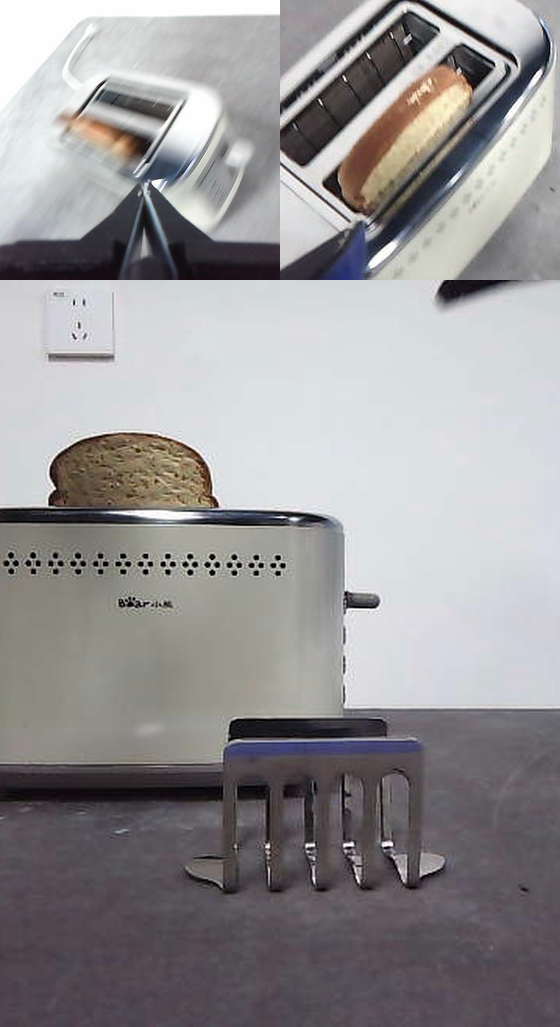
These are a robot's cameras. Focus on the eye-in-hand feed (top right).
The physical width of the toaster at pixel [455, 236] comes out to 23.2 centimetres.
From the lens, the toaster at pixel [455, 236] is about 40.5 centimetres away.
